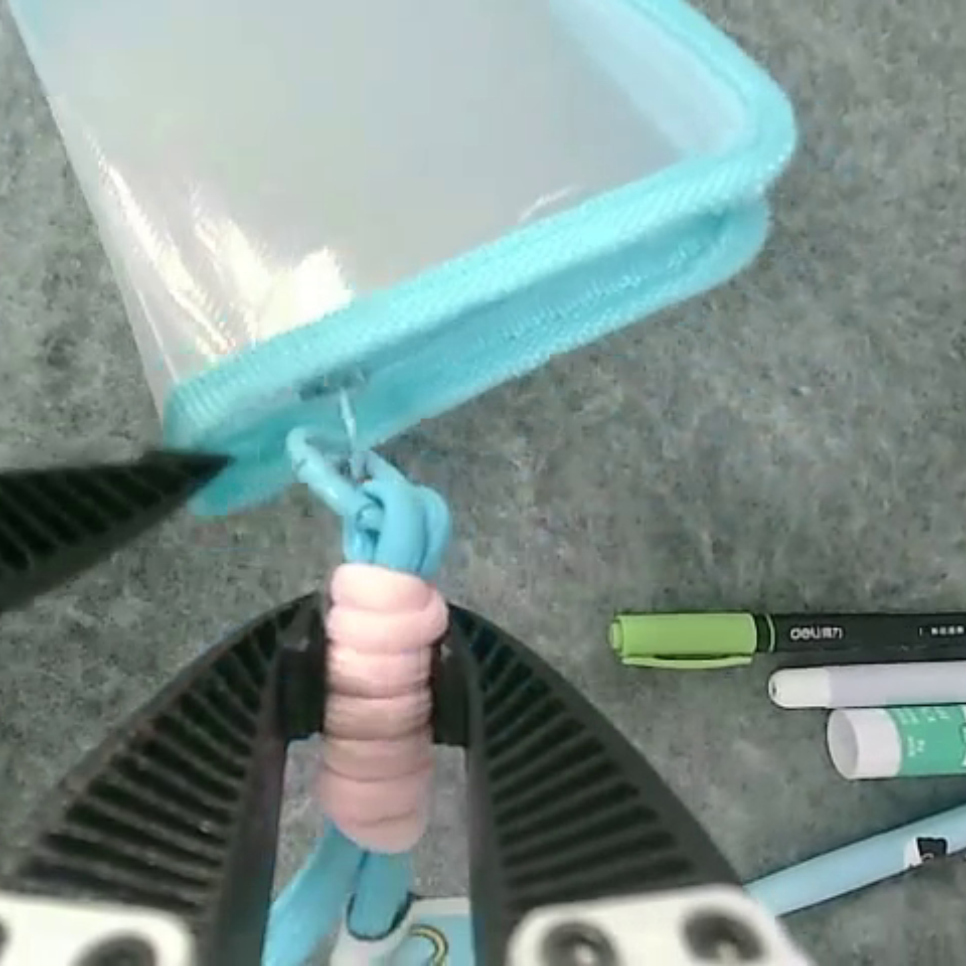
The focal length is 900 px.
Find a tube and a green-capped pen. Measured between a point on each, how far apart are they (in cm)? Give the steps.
Tube: pixel (944, 741), depth: about 26.0 cm
Green-capped pen: pixel (824, 638), depth: about 26.5 cm
Offset across the image: about 4.3 cm
Depth offset = 26.5 - 26.0 = 0.5 cm
Straight-line distance = sqrt(offset across the image^2 + depth offset^2) = sqrt(4.3^2 + 0.5^2) = 4.3 cm
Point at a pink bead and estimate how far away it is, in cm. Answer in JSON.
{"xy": [381, 705], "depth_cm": 12.6}
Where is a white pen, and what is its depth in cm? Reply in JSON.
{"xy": [914, 685], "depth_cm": 26.7}
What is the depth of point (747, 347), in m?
0.274
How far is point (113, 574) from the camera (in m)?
0.266
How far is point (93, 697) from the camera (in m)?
0.265
